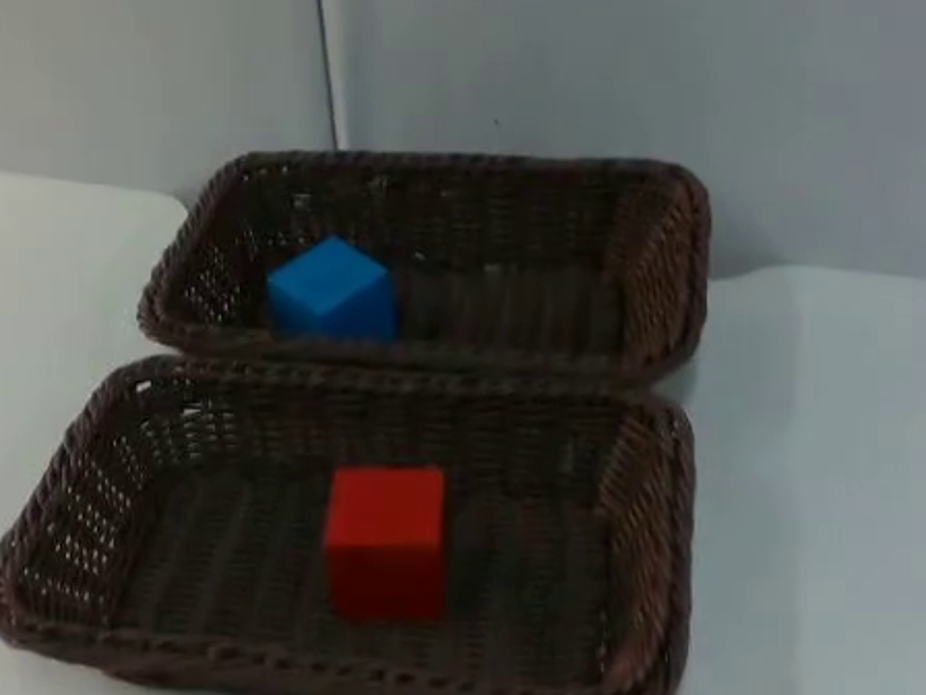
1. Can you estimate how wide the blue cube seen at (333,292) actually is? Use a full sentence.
Edge to edge, the blue cube seen at (333,292) spans 0.065 metres.
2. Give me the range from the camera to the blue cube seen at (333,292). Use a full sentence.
The camera's distance to the blue cube seen at (333,292) comes out to 0.659 metres.
